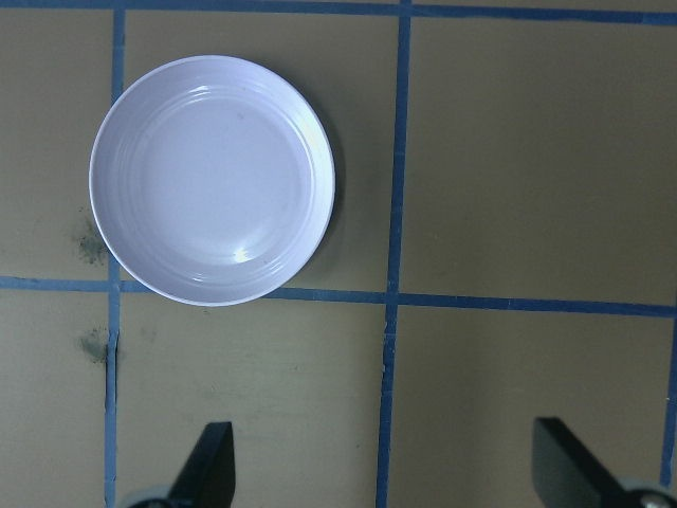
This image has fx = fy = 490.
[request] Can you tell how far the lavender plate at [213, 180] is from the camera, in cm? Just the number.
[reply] 41.5
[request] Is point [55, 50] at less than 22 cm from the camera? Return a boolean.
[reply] false
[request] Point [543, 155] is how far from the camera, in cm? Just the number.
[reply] 40.7
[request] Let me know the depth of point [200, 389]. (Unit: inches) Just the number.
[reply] 16.8
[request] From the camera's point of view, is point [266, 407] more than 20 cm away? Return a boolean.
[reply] true
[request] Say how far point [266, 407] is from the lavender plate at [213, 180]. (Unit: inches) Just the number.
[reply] 7.9
